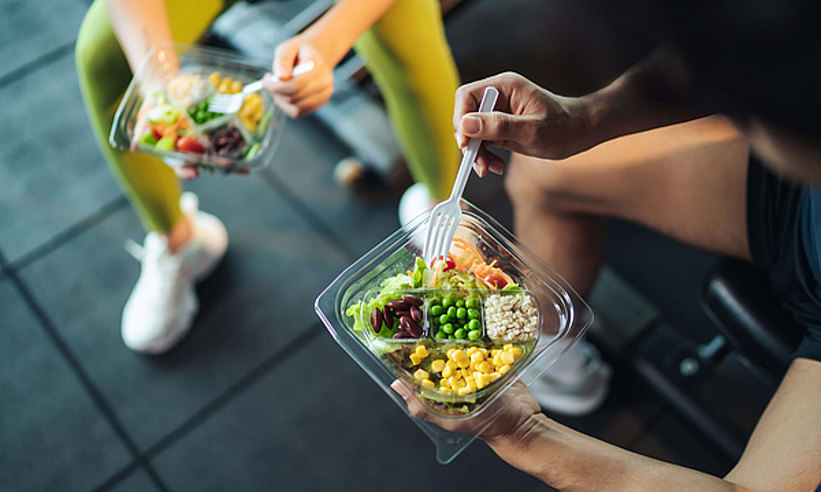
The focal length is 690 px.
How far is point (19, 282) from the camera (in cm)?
104.5
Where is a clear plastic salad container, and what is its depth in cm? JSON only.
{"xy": [454, 323], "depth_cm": 52.1}
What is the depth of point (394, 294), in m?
0.531
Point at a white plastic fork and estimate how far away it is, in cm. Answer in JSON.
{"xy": [452, 204], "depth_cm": 55.0}
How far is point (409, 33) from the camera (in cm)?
77.7
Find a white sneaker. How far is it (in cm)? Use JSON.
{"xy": [171, 282], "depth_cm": 97.7}
